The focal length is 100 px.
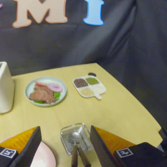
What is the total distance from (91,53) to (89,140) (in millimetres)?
666

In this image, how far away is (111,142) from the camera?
0.090m

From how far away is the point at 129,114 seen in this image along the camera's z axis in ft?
1.425

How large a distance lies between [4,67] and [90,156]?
1.697ft

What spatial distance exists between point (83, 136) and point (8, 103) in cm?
31.9

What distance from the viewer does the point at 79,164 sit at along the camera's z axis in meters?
0.223

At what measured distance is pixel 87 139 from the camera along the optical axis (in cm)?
27.9

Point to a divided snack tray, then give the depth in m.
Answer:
[89, 86], 0.536 m

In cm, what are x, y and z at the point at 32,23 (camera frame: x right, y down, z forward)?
(-28.4, -42.5, 45.0)

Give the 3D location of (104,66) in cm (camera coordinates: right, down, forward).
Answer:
(19.5, -17.9, 89.9)

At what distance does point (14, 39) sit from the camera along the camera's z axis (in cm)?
46.0

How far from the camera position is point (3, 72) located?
0.305 m

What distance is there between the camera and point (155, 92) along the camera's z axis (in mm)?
681

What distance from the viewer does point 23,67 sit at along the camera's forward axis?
60.6 cm

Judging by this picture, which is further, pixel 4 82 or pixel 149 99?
pixel 149 99

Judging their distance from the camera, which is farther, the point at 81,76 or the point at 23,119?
the point at 81,76

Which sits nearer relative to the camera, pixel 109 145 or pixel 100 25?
pixel 109 145

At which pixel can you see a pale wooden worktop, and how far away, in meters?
(116, 112), 0.433 meters

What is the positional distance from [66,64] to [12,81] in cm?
42.1
